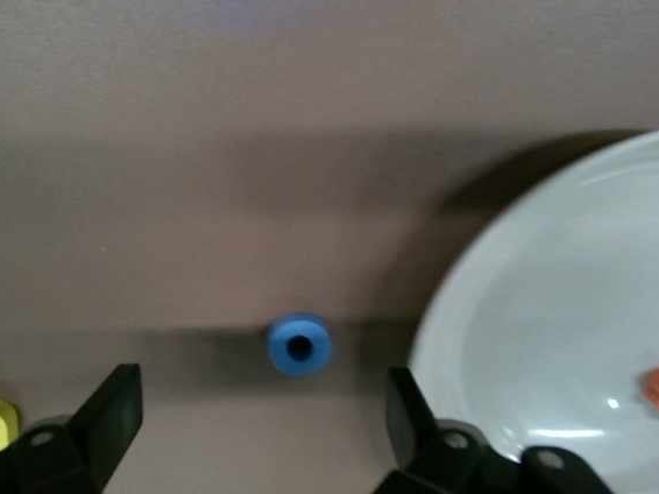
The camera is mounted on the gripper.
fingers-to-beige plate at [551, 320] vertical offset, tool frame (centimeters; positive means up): 1.5
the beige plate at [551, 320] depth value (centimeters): 18.1
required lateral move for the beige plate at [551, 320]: right
